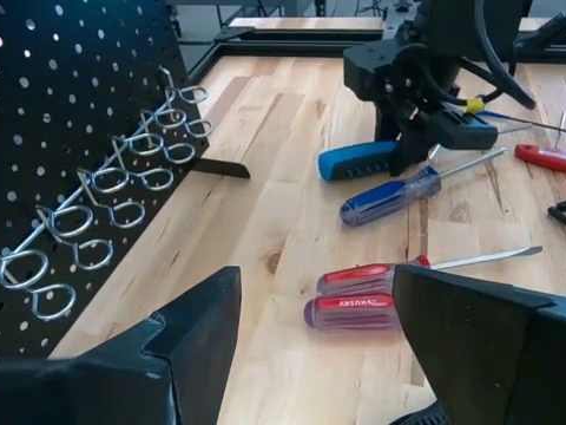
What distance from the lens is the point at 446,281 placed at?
0.087 m

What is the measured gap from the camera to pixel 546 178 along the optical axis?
0.398 metres

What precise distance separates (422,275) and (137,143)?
0.305 m

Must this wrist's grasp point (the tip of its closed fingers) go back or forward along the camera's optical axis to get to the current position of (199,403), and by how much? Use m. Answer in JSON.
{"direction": "back", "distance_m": 0.037}

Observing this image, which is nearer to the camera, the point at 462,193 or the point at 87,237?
the point at 87,237

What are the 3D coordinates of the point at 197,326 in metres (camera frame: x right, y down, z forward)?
(-0.015, 0.021, 0.069)

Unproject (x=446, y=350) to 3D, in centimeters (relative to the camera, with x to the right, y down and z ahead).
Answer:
(3.6, 3.0, 8.2)

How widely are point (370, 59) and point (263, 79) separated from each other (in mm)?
305

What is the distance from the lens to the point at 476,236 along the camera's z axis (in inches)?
13.98

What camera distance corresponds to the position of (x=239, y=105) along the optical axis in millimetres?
566

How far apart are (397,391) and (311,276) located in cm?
11.7

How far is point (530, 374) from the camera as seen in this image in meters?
0.058

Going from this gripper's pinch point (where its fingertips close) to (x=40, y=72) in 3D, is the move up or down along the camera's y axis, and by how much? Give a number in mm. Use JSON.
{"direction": "up", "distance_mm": 112}

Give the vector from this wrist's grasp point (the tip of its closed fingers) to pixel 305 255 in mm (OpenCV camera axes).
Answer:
(10, 21, 253)

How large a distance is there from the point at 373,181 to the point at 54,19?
317 millimetres

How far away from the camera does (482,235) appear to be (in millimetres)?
355

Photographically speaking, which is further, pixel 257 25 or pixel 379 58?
pixel 257 25

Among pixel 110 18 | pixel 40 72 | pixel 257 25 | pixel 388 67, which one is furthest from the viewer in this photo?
pixel 257 25

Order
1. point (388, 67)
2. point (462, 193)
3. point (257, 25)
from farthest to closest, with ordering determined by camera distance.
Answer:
point (257, 25) > point (462, 193) > point (388, 67)

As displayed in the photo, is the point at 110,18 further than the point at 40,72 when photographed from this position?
Yes

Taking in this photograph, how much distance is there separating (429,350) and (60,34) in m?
0.298

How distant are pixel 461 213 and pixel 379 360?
0.588ft

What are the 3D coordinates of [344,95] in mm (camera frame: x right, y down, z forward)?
(91, -171, 558)

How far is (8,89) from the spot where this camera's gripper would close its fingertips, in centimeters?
24.0

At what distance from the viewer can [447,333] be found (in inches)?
3.20

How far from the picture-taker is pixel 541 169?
0.408 meters

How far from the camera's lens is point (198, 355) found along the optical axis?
70mm
